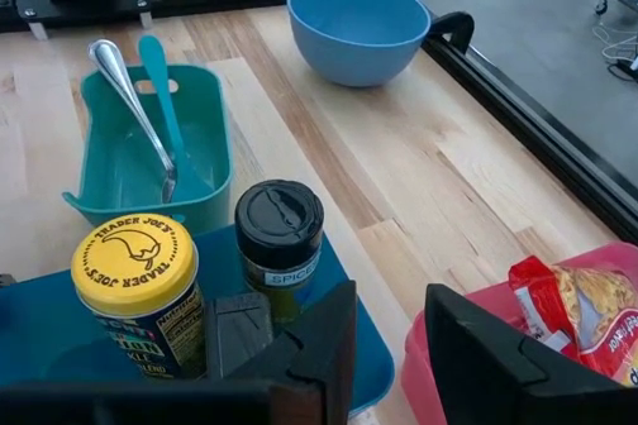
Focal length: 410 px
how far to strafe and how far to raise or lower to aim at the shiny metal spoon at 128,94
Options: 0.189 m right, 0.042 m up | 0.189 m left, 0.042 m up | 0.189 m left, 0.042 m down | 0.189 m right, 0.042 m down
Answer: 0.189 m left, 0.042 m up
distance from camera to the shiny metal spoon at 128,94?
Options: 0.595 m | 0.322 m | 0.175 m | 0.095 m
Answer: 0.322 m
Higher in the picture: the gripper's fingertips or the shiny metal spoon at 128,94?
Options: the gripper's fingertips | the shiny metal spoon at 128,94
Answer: the shiny metal spoon at 128,94
